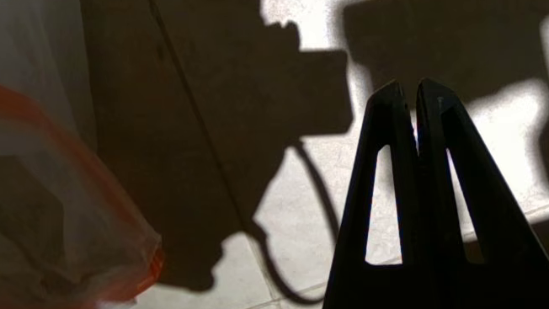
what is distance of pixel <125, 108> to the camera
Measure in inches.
14.9 inches
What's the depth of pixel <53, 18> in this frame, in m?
0.353 meters
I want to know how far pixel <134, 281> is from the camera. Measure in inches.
14.5 inches
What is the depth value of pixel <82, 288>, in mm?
388 millimeters
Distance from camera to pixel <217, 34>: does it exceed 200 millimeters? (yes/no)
yes
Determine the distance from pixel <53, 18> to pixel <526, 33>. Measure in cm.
31.0 centimeters
